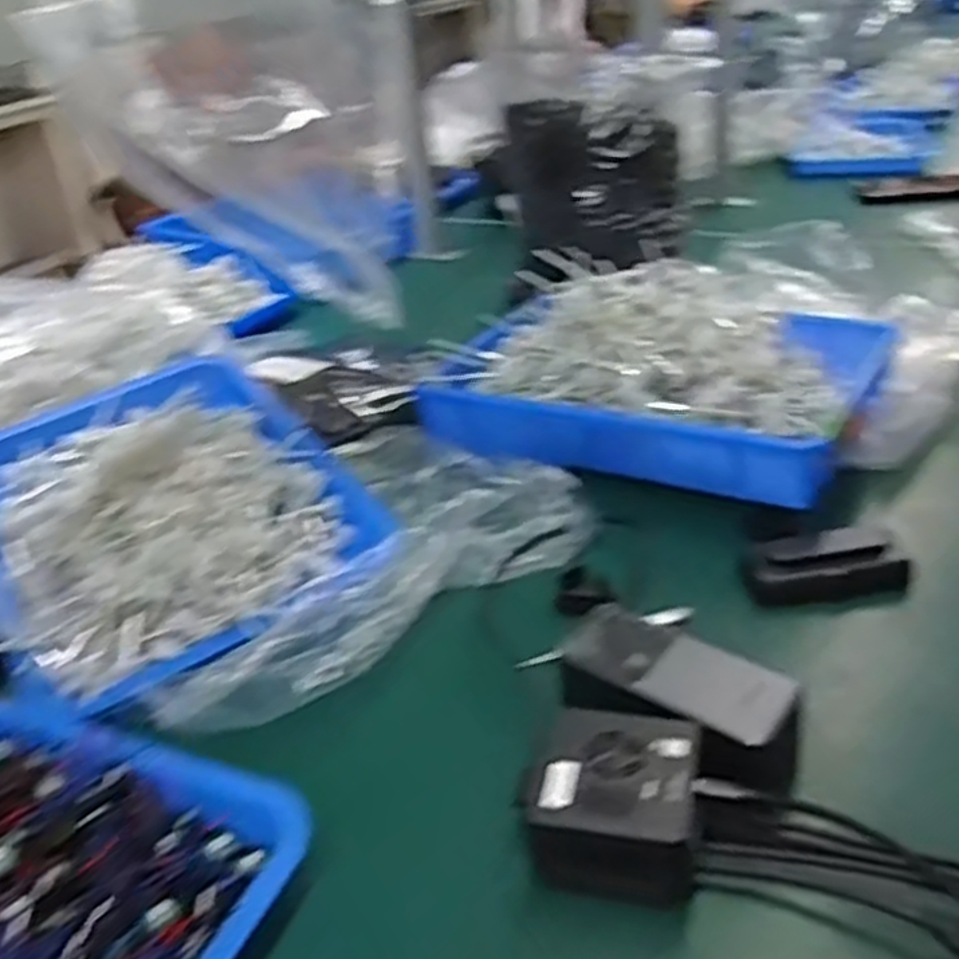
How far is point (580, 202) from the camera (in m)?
0.959
